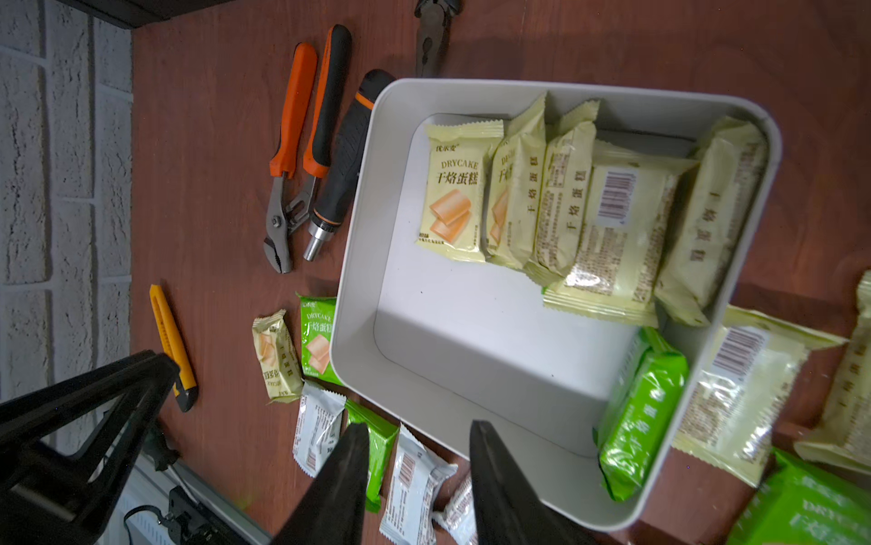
Current distance from fingertips to the box located at (362, 263)? (in metres) Answer in JSON.
Answer: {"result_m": 0.147}
